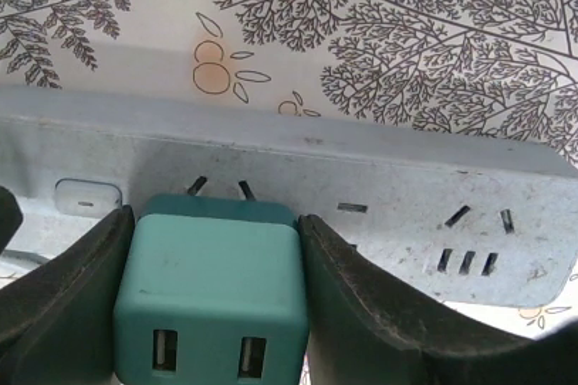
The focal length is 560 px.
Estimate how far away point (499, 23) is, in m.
0.152
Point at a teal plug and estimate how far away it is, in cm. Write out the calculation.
Location: (209, 313)
Opposite edges: (121, 289), (305, 304)
Apparent span = √((305 − 121)² + (304 − 289)²) = 185 px
Real span ≈ 3.8 cm
Distance = focal length × real span / apparent span = 560 × 3.8 / 185 = 11.5 cm
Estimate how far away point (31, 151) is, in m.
0.147
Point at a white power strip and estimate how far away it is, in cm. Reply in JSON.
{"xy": [473, 219], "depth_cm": 14.8}
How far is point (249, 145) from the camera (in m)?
0.144
